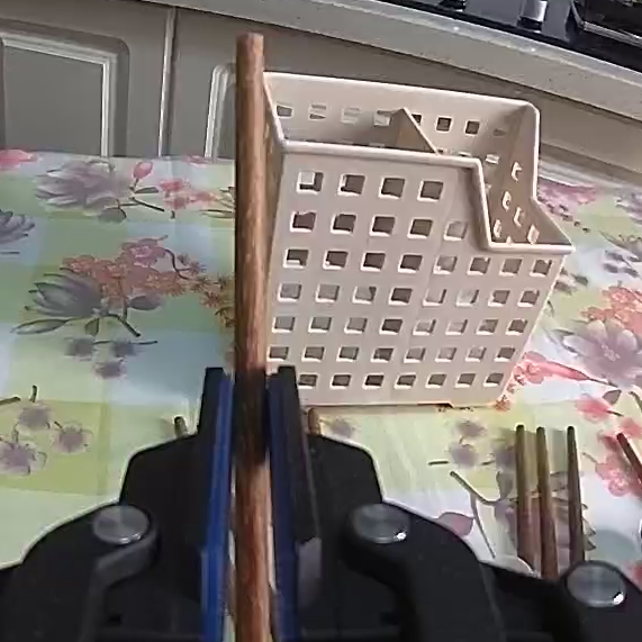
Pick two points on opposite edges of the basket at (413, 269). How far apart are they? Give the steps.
True span ~ 16.0 cm
Edges: (418, 88), (418, 401)
Apparent span = 401 - 88 = 313 px
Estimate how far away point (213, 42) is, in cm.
84.7
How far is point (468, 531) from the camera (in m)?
0.283
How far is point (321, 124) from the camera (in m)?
0.341
